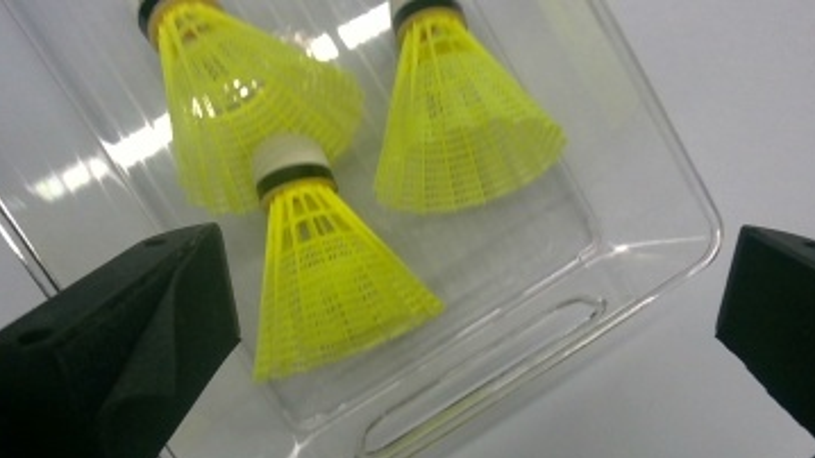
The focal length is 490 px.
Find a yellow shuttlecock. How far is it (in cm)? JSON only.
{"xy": [250, 91], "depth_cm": 15.9}
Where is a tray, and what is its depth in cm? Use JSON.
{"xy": [545, 266], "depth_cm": 20.7}
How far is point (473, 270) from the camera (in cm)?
20.3
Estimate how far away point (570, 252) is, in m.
0.21
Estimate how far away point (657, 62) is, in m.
0.21
